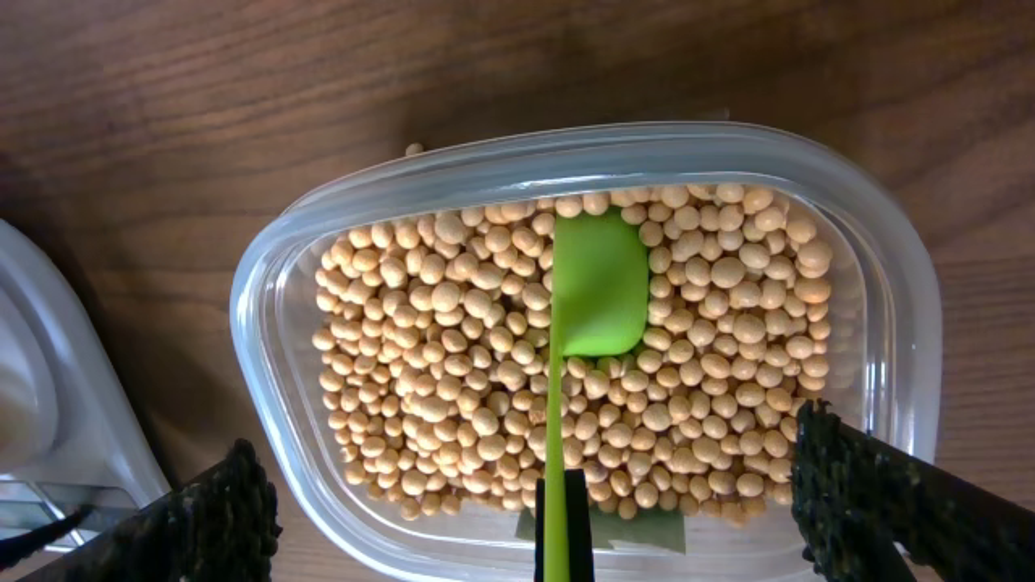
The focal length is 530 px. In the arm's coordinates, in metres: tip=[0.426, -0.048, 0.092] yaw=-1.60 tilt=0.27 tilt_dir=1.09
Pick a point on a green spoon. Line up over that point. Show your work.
Green spoon: at (602, 291)
Going straight down, the gripper lands at: (559, 361)
Error right in the image ≈ 0.011 m
Error up in the image ≈ 0.021 m
Image right, in the arm's axes = (cos(yaw), sin(yaw)) = (cos(-1.60), sin(-1.60)) = (-0.029, -1.000)
Image up, in the arm's axes = (-sin(yaw), cos(yaw)) = (1.000, -0.029)
Move = error right · image right + error up · image up = 0.011 · (-0.029, -1.000) + 0.021 · (1.000, -0.029) = (0.021, -0.012) m
Goal = tip + move = (0.426, -0.048) + (0.021, -0.012) = (0.447, -0.060) m
Length of the move = √(0.021² + (-0.012)²) = 0.024 m
Lined up already (within 0.02 m)? 0.024 ≥ 0.02, so no
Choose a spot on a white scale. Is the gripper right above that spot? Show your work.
White scale: at (76, 459)
Going straight down, the gripper lands at: (559, 361)
Error right in the image ≈ -0.251 m
Error up in the image ≈ -0.104 m
Image right, in the arm's axes = (cos(yaw), sin(yaw)) = (cos(-1.60), sin(-1.60)) = (-0.029, -1.000)
Image up, in the arm's axes = (-sin(yaw), cos(yaw)) = (1.000, -0.029)
Move = error right · image right + error up · image up = -0.251 · (-0.029, -1.000) + (-0.104) · (1.000, -0.029) = (-0.097, 0.254) m
Goal = tip + move = (0.426, -0.048) + (-0.097, 0.254) = (0.329, 0.206) m
Length of the move = √((-0.097)² + 0.254²) = 0.272 m
Lined up (within 0.02 m)? 0.272 ≥ 0.02, so no
